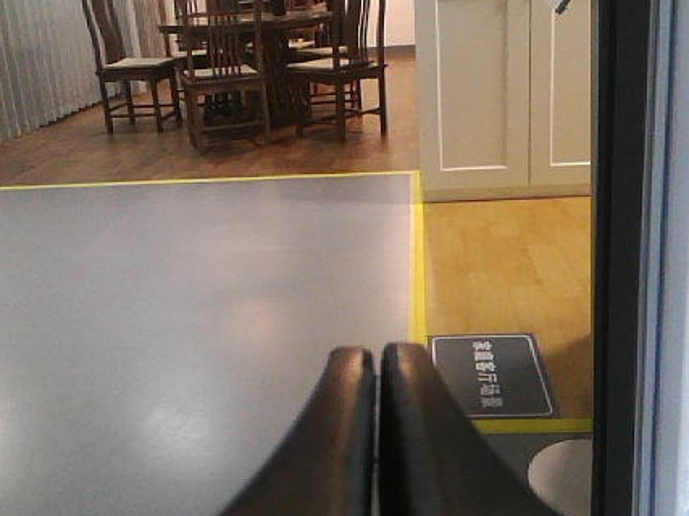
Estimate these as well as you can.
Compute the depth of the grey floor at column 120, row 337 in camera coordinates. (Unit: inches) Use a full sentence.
Relative to the camera, the grey floor at column 120, row 337 sits at a depth of 96.6 inches.
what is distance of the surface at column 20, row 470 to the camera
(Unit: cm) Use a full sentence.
The camera is separated from the surface at column 20, row 470 by 184.2 centimeters.
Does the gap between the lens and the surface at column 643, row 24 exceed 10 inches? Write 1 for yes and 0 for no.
1
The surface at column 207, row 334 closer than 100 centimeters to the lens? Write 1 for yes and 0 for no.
0
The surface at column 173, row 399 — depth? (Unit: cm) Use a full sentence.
The estimated depth of the surface at column 173, row 399 from the camera is 208.0 centimeters.
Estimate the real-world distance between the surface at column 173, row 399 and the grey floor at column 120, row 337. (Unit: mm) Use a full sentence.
The distance from the surface at column 173, row 399 to the grey floor at column 120, row 337 is 460 millimeters.
